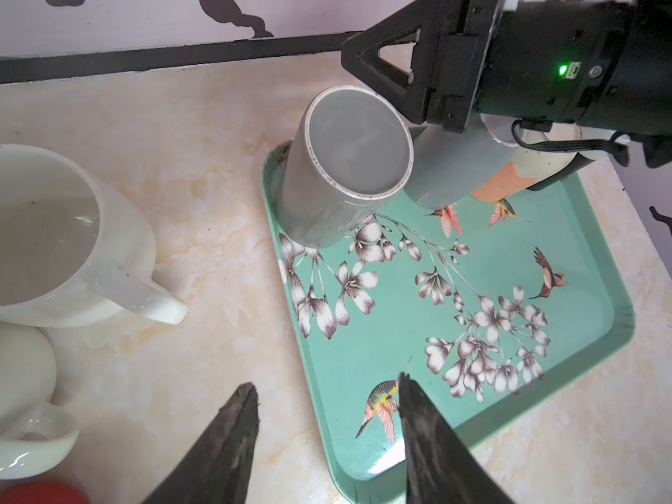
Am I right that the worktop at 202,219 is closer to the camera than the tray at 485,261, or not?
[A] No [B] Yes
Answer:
[B] Yes
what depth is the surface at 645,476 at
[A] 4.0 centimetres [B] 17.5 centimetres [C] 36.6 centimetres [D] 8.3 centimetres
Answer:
[C] 36.6 centimetres
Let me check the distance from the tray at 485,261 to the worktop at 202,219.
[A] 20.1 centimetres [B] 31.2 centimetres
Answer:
[B] 31.2 centimetres
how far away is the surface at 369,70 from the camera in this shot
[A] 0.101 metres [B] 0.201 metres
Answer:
[B] 0.201 metres
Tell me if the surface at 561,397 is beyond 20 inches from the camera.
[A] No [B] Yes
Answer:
[A] No
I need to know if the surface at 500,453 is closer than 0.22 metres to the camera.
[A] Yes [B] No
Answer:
[B] No
